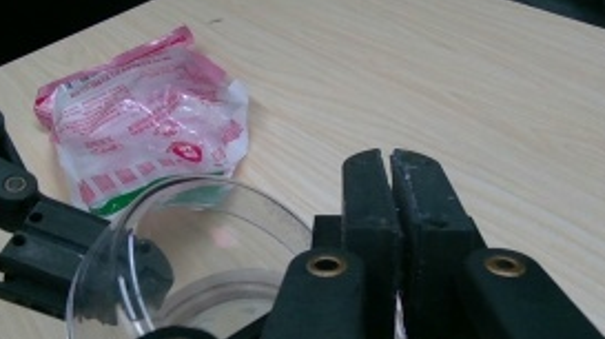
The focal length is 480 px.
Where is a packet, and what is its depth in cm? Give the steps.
Location: (140, 116)
Opposite edges: (61, 160), (241, 86)
Apparent size = √((241 - 61)² + (160 - 86)²) = 195 px
Physical size ≈ 14.1 cm
Distance from the camera = focal length · physical size / apparent size = 480 · 14.1 / 195 = 34.7 cm
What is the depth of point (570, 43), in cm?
43.6
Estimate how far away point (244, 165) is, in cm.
35.6
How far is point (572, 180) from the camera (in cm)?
32.0
